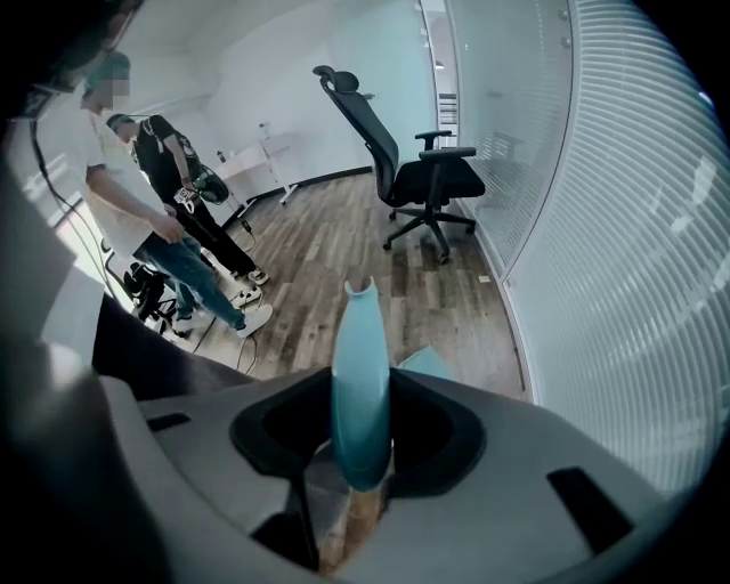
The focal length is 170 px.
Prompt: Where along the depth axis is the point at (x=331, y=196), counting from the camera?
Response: 2.058 metres

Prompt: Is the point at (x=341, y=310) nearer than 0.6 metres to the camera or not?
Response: nope

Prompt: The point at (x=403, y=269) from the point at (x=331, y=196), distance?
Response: 1.600 metres

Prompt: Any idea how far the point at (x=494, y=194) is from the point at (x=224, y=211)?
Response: 3.645 metres

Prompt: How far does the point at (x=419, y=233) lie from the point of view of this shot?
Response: 1.264 metres

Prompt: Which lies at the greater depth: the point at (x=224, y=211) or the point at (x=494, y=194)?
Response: the point at (x=224, y=211)

